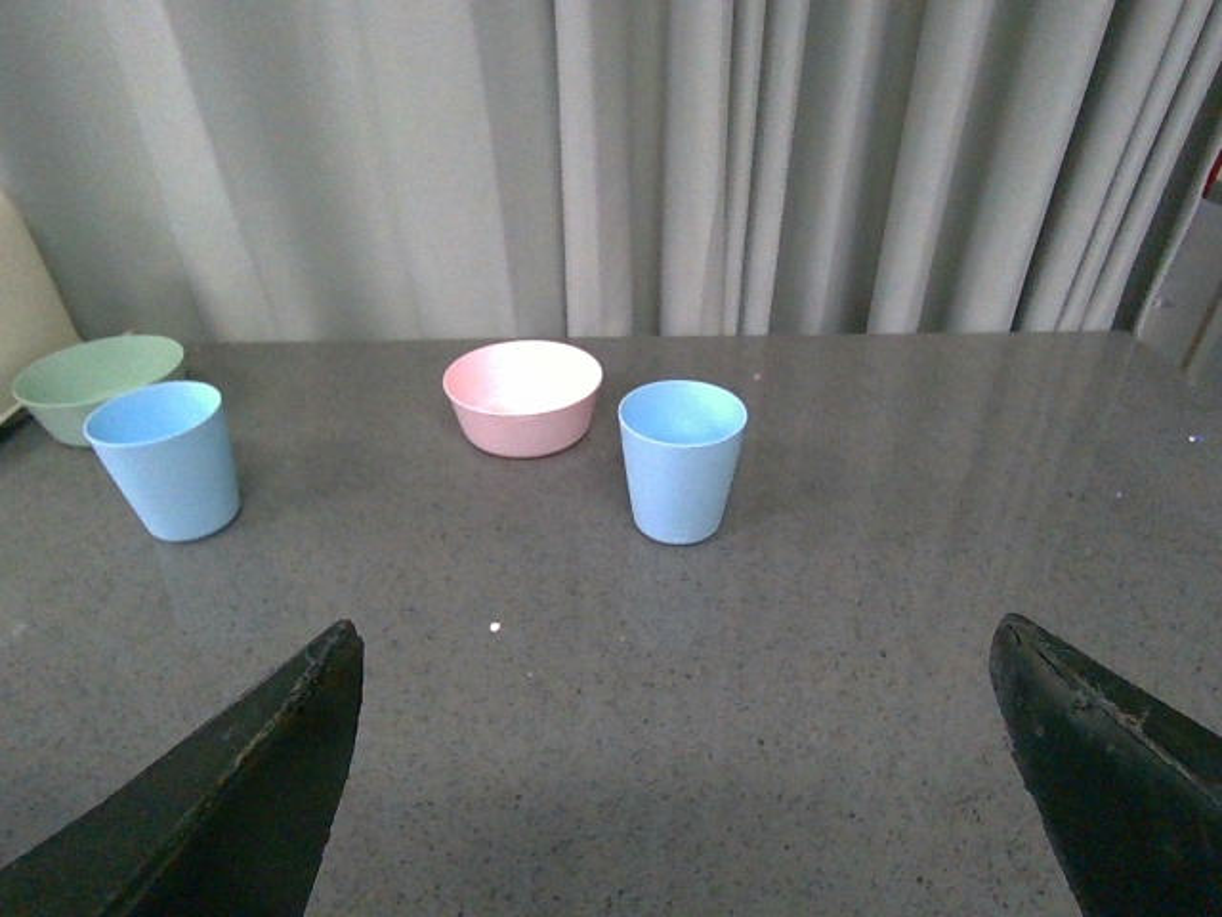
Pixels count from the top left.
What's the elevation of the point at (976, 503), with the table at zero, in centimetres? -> 0.0cm
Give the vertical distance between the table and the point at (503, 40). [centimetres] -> 25.8cm
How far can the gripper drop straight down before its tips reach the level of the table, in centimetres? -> 23.1cm
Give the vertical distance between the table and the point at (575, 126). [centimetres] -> 19.5cm
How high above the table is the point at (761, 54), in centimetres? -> 24.8cm
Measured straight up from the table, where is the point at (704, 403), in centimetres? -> 7.1cm
